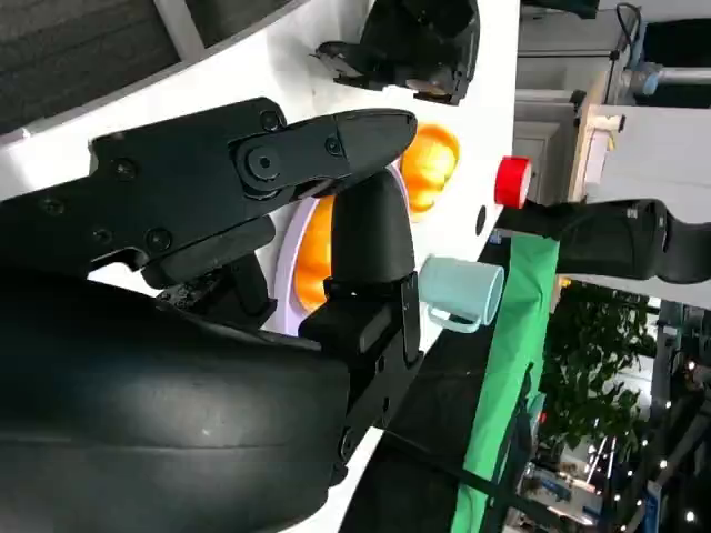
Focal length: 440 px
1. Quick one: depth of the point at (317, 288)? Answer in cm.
32.7 centimeters, roughly.
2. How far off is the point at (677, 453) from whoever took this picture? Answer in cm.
Maybe 443.9 centimeters.
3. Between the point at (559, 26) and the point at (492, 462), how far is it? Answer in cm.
My estimate is 230.3 centimeters.
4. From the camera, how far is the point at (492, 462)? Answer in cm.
Looks like 93.8 centimeters.
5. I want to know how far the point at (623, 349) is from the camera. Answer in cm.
433.3 centimeters, roughly.
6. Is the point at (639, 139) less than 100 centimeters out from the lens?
no
